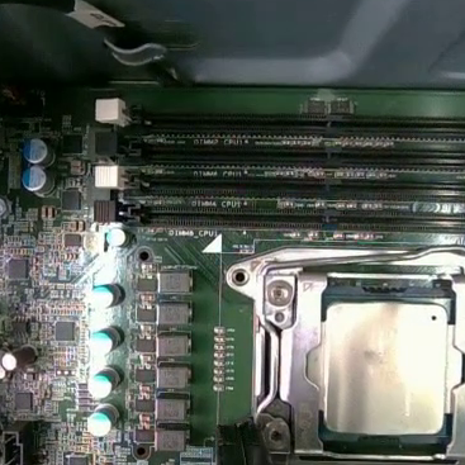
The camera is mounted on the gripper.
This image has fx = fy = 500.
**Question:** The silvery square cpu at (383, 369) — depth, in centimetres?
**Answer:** 15.8 centimetres from the camera.

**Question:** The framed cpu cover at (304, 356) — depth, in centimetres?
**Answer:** 16.0 centimetres from the camera.

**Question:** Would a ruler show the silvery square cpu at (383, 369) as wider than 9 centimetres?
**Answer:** Nope.

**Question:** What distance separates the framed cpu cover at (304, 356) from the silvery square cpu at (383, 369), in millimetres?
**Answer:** Somewhere around 25 millimetres.

